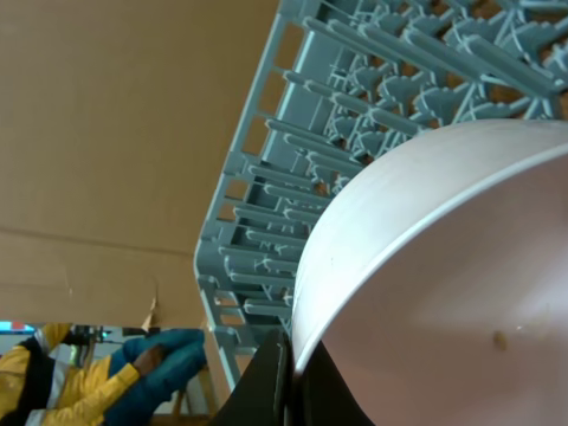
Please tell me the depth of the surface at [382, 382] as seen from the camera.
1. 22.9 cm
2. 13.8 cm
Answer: 2
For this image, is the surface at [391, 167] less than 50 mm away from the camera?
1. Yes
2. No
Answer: 2
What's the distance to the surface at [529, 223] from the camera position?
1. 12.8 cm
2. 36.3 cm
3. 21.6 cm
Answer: 1
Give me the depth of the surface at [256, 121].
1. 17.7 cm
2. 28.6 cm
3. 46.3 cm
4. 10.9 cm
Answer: 3
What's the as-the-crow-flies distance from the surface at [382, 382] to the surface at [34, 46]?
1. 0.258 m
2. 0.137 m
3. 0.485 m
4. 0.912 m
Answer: 3
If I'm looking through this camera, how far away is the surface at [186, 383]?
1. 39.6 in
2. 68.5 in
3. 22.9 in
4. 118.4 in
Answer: 2
